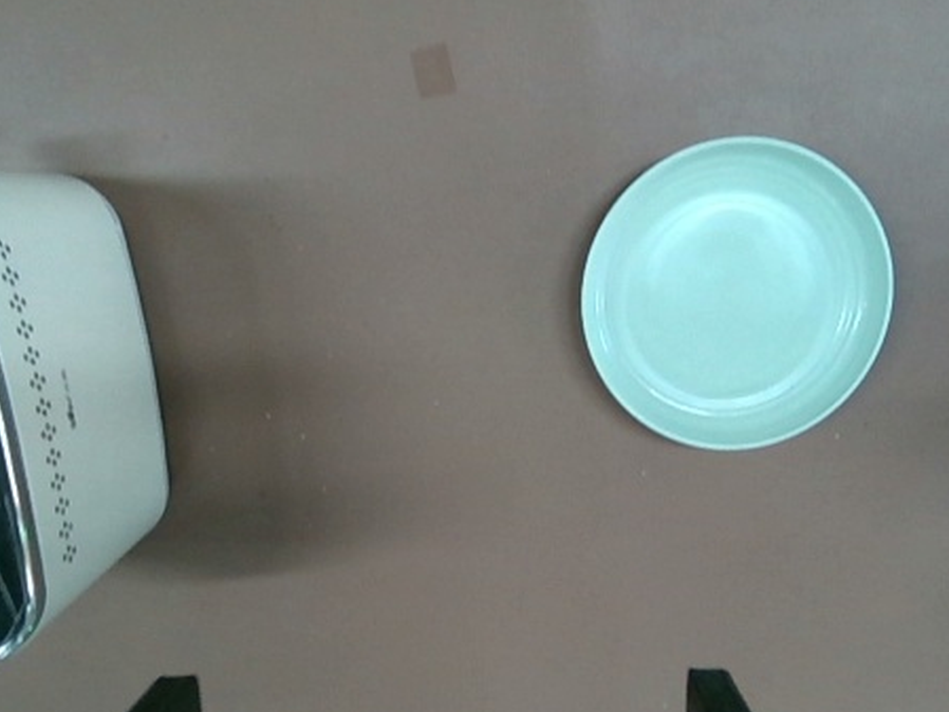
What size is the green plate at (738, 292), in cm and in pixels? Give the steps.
Physical size ≈ 20.2 cm
Edge pixels: (736, 138), (736, 451)
Size in the image = 451 − 138 = 313 px
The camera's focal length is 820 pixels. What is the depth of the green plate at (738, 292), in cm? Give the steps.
Distance from the camera = focal length × physical size ÷ size in the image = 820 × 20.2 ÷ 313 = 52.9 cm
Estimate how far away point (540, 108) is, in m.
0.521
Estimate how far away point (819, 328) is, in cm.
54.2
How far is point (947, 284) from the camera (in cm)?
54.4
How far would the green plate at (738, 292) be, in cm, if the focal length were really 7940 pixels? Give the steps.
Distance from the camera = focal length × physical size ÷ size in the image = 7940 × 20.2 ÷ 313 = 512.4 cm
